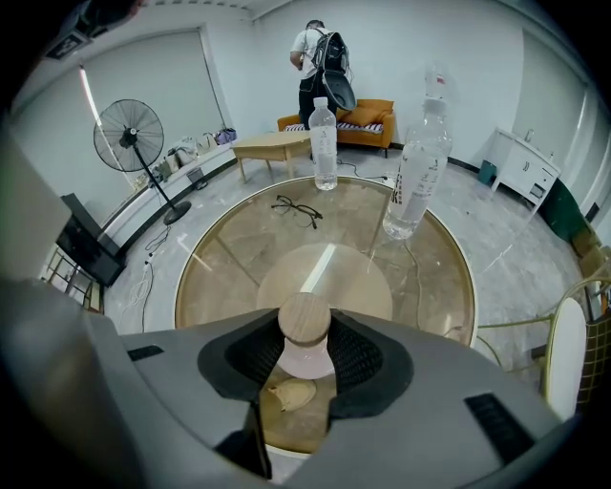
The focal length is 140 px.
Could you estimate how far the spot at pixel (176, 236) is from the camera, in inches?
The camera is 45.7 in from the spot at pixel (176, 236).
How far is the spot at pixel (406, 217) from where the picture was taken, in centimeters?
It's about 21.1 cm away.
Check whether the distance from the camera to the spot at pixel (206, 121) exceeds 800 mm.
yes
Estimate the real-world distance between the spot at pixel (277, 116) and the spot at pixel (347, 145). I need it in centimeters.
roughly 159.3 cm
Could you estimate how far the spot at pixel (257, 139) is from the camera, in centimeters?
116.6 cm.
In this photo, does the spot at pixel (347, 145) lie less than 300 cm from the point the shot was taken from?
yes
